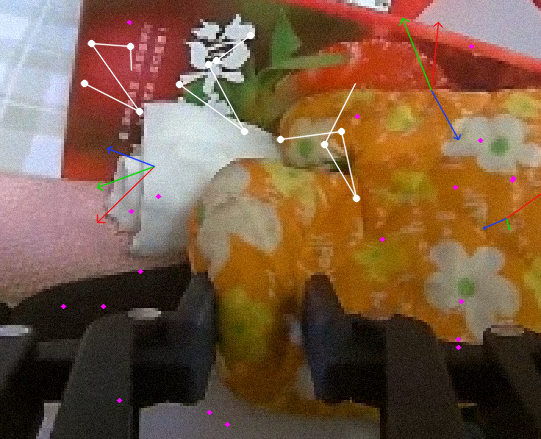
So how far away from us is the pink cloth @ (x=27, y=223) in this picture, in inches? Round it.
Roughly 10 in
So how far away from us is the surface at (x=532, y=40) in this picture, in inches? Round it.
Roughly 15 in
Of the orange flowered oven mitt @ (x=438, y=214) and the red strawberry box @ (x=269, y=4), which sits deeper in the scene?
The red strawberry box
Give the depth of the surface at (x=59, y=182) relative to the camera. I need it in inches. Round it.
Roughly 11 in
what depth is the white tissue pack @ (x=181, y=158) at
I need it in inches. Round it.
Roughly 9 in
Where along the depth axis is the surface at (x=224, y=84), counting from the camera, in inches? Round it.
Roughly 10 in
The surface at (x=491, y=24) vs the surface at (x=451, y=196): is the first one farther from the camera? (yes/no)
Yes
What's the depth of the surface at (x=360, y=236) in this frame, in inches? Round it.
Roughly 7 in
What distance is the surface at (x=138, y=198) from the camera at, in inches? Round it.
Roughly 9 in
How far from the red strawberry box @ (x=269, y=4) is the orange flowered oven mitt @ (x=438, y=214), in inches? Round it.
Roughly 4 in
